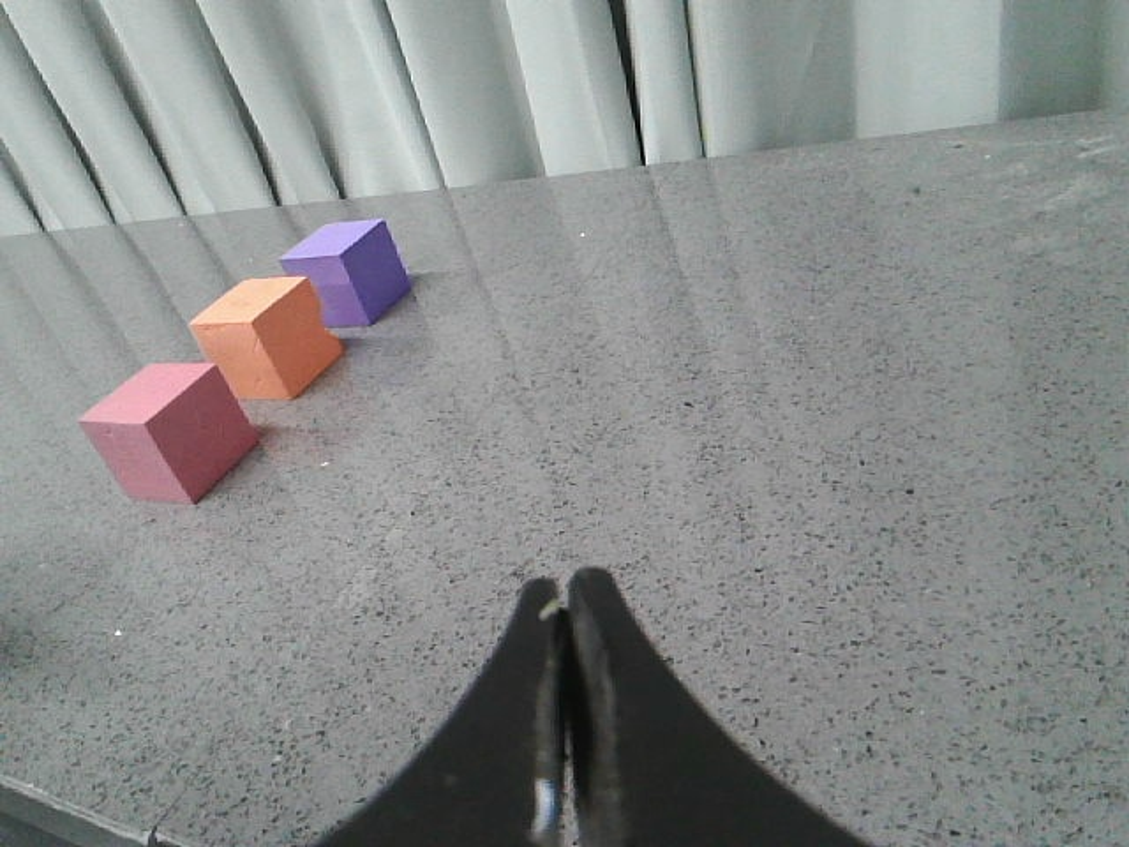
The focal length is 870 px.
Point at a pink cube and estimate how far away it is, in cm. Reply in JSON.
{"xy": [170, 431], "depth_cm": 48.1}
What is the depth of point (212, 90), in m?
0.93
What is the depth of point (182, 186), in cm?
103.7
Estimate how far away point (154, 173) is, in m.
1.04
